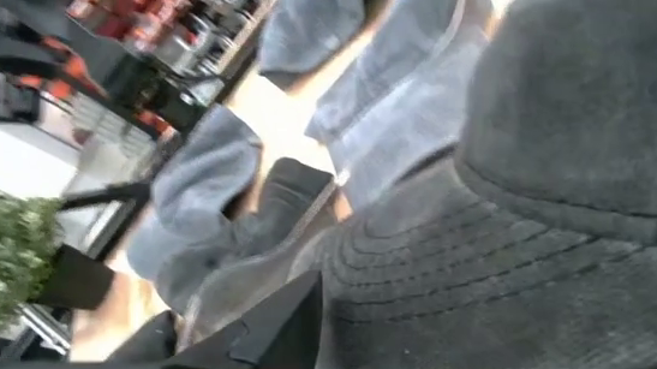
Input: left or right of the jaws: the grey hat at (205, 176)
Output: Left
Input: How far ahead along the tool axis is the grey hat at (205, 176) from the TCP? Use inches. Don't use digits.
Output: Thirteen inches
